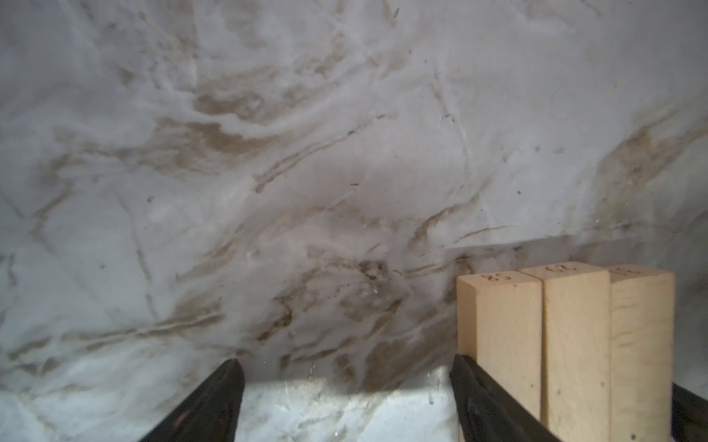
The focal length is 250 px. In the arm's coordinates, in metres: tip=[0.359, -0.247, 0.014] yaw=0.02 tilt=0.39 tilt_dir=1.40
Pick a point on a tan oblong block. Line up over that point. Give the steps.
Tan oblong block: at (497, 298)
Going straight down, the gripper lands at: (346, 365)
Gap right in the picture ~ 0.052 m
Gap up in the picture ~ 0.029 m
Picture right, in the arm's axes = (cos(yaw), sin(yaw)) = (cos(0.02), sin(0.02)) = (1.000, 0.020)
Picture up, in the arm's axes = (-sin(yaw), cos(yaw)) = (-0.020, 1.000)
Move = gap right * picture right + gap up * picture up = 0.052 * (1.000, 0.020) + 0.029 * (-0.020, 1.000) = (0.051, 0.030) m
New position = tip + move = (0.359, -0.247) + (0.051, 0.030) = (0.410, -0.217) m
Distance to move = sqrt(0.051**2 + 0.030**2) = 0.059 m
Lined up before moving (within 0.02 m)? 0.059 >= 0.02, so no
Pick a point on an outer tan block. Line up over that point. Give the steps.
Outer tan block: at (642, 286)
Going straight down, the gripper lands at: (346, 365)
Gap right in the picture ~ 0.106 m
Gap up in the picture ~ 0.032 m
Picture right, in the arm's axes = (cos(yaw), sin(yaw)) = (cos(0.02), sin(0.02)) = (1.000, 0.020)
Picture up, in the arm's axes = (-sin(yaw), cos(yaw)) = (-0.020, 1.000)
Move = gap right * picture right + gap up * picture up = 0.106 * (1.000, 0.020) + 0.032 * (-0.020, 1.000) = (0.105, 0.034) m
New position = tip + move = (0.359, -0.247) + (0.105, 0.034) = (0.464, -0.213) m
Distance to move = sqrt(0.105**2 + 0.034**2) = 0.110 m
Lined up before moving (within 0.02 m)? 0.110 >= 0.02, so no
